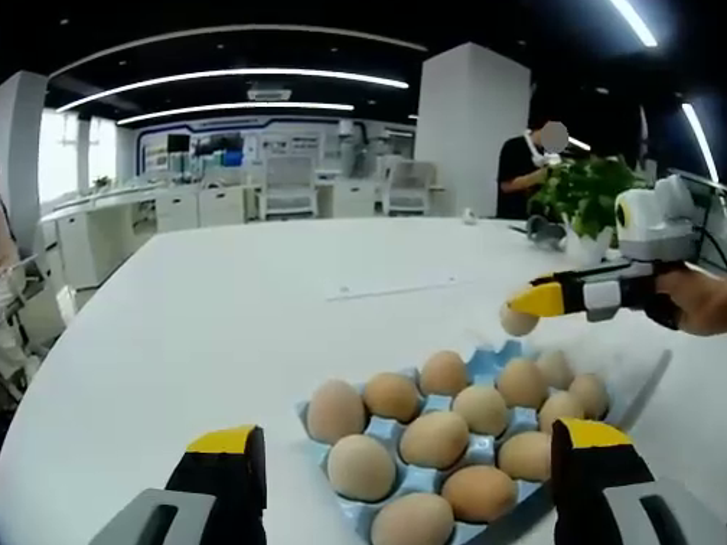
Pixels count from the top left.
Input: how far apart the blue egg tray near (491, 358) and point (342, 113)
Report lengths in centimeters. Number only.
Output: 668.1
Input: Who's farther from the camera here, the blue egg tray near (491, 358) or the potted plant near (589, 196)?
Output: potted plant
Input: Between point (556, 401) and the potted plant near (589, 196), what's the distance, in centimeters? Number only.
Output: 67.1
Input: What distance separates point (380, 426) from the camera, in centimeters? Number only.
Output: 18.5
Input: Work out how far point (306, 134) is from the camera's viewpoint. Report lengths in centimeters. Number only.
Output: 614.1
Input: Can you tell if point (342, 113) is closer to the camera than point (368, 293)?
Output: no
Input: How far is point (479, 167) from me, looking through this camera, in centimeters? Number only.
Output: 293.0
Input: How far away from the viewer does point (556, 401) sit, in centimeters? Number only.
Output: 17.7
